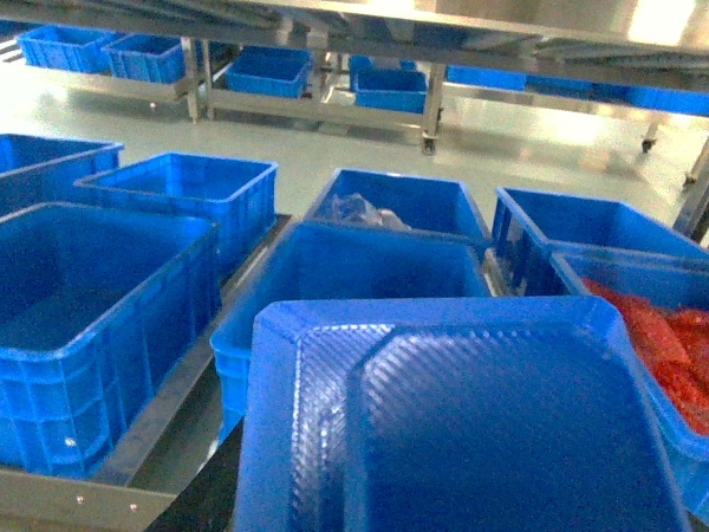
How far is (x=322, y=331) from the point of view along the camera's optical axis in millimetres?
93

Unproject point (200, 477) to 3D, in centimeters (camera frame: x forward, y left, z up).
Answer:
(7.9, 2.6, -3.6)

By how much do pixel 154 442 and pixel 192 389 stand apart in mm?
98

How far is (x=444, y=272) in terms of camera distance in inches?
33.29

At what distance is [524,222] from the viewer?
976 millimetres

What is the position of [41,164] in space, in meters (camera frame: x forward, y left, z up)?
(1.050, 0.677, 0.219)

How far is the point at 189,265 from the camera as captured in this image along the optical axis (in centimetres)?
70.4

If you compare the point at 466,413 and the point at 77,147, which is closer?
the point at 466,413

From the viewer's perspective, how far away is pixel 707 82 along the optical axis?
101.2 cm

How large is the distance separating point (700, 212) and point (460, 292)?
0.656m

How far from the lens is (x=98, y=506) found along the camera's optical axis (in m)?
0.490

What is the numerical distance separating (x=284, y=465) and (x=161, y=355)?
62.2 cm

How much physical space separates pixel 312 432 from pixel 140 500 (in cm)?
50.3

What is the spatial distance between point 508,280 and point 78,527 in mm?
876

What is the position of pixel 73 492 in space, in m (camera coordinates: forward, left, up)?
(0.484, 0.288, -0.233)

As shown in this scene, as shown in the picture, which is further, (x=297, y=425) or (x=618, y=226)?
(x=618, y=226)

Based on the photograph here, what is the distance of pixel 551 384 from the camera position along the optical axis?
0.078m

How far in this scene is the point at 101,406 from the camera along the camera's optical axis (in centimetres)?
50.4

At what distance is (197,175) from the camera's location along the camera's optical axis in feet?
4.343

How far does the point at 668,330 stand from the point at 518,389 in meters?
0.793

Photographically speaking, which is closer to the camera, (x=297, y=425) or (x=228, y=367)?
(x=297, y=425)

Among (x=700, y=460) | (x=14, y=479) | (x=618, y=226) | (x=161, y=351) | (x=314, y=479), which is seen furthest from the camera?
(x=618, y=226)

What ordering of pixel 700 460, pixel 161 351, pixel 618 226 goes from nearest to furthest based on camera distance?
pixel 700 460, pixel 161 351, pixel 618 226
